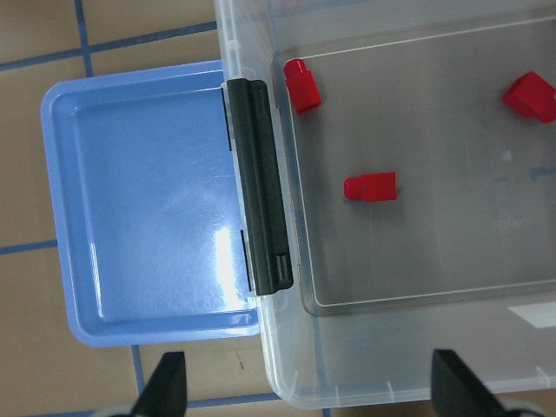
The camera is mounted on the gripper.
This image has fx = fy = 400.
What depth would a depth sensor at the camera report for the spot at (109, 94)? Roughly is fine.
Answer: 51cm.
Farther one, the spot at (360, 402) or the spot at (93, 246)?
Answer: The spot at (93, 246).
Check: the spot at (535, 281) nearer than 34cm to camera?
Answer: No.
